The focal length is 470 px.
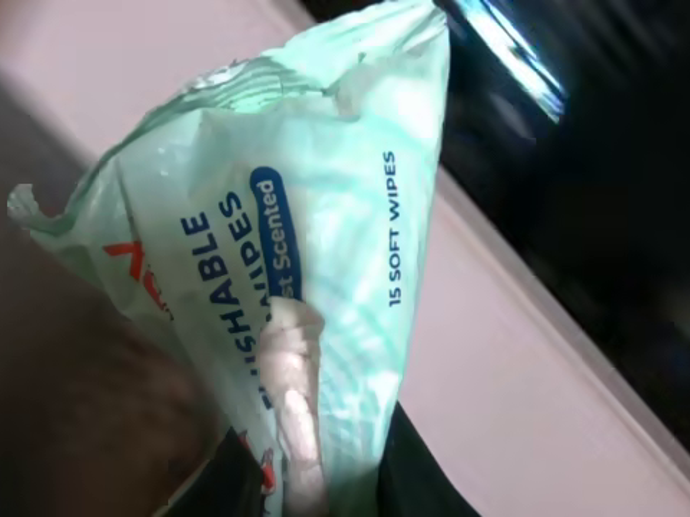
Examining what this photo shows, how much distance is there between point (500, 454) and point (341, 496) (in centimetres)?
64.7

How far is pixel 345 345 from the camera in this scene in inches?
2.93

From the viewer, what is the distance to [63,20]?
0.38 meters

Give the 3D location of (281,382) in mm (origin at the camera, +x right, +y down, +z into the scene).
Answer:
(-10, 19, 70)

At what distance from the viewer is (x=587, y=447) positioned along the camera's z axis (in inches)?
24.29

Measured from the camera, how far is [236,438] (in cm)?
7.7

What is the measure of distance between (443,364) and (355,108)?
21.69 inches

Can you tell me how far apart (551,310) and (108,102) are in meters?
0.52

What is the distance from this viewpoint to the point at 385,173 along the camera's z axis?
0.08 metres

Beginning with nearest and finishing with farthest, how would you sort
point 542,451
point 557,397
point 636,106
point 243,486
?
point 243,486 < point 636,106 < point 557,397 < point 542,451

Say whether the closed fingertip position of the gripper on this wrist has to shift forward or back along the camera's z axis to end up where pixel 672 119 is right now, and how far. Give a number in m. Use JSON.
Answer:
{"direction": "forward", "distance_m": 0.438}

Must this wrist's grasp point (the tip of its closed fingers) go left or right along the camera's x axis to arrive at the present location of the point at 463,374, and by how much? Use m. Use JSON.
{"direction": "right", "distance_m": 0.154}

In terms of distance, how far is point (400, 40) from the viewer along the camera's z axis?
83mm

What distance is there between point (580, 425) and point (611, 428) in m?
0.04

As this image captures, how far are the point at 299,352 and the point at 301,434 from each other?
0.039 feet

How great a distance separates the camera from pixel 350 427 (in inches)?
2.81

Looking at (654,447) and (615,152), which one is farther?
(654,447)

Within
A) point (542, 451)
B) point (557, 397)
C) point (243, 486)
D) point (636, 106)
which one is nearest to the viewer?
point (243, 486)

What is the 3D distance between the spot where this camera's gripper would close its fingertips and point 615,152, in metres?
0.58

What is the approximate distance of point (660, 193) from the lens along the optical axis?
0.56m

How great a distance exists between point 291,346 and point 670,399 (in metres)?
0.74

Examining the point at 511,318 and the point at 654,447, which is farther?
the point at 654,447

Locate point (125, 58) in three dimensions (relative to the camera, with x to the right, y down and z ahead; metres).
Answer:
(-0.197, -0.180, 0.402)

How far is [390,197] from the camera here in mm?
76

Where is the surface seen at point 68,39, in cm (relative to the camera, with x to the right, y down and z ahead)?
(-24.0, -19.0, 38.4)

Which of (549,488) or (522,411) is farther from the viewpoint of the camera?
(549,488)

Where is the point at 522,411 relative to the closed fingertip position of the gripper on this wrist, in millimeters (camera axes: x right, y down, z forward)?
(231, 160, 511)
